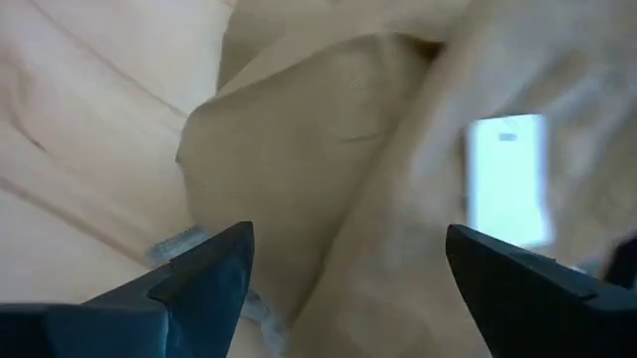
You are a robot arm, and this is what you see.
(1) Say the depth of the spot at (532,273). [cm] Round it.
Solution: Roughly 7 centimetres.
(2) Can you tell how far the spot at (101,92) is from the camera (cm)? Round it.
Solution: Roughly 16 centimetres.
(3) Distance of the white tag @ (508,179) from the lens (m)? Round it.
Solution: Roughly 0.11 metres.
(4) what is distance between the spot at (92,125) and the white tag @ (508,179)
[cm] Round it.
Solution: Roughly 18 centimetres.
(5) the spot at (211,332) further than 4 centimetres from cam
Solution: Yep.
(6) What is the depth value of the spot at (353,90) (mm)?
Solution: Roughly 112 millimetres.
